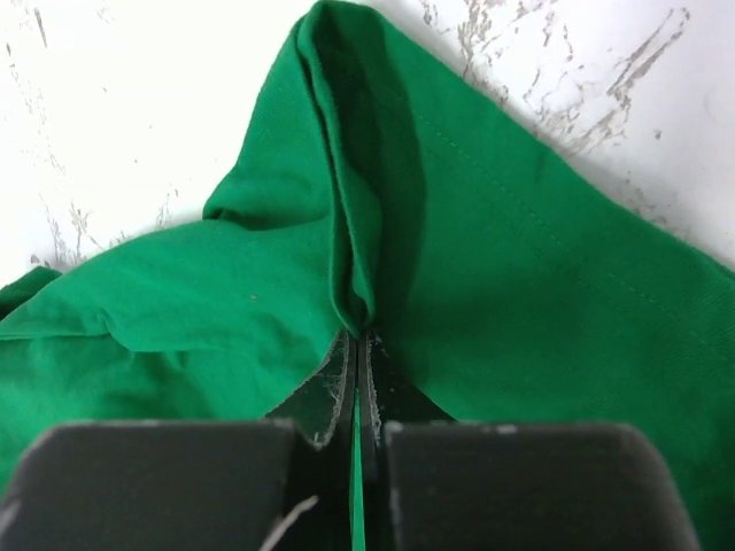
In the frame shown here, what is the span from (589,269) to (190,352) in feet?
0.573

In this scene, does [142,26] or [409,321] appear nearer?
[409,321]

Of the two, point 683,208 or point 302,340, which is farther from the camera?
point 302,340

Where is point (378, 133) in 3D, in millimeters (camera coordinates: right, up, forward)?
(4, 42, 132)

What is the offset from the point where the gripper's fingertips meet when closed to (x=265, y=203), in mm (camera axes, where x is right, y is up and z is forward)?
(-34, 47, 14)

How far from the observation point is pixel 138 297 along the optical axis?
0.203 m

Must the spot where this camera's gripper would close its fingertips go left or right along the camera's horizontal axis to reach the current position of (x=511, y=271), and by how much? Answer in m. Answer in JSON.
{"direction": "right", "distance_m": 0.041}

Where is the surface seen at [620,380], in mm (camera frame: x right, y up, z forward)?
(64, -26, 111)

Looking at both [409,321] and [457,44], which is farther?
[409,321]

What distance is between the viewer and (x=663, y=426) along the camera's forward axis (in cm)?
10.8

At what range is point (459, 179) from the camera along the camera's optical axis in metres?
0.122

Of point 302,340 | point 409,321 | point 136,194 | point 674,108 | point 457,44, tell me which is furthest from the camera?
point 136,194

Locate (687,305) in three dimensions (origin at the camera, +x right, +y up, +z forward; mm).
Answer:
(71, -7, 98)

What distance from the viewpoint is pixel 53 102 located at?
24.6 centimetres

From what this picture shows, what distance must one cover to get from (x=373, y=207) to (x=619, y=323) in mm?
73

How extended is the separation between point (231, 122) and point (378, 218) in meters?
0.075

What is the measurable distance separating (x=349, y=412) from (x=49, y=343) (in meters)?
0.218

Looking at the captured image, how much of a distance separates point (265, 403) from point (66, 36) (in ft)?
0.679

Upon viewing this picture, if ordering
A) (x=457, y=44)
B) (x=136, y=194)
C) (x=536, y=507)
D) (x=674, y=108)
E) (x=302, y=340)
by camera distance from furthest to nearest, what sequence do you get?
(x=136, y=194), (x=302, y=340), (x=457, y=44), (x=674, y=108), (x=536, y=507)

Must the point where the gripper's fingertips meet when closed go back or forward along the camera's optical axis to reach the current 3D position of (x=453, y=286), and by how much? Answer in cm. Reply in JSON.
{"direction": "back", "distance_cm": 1.8}

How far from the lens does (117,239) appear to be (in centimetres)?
24.3

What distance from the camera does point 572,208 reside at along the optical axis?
4.21 inches

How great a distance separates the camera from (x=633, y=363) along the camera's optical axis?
0.108 metres

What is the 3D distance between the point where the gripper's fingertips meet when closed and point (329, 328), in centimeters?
1.4

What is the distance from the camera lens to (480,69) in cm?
11.3

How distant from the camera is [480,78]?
0.372 ft
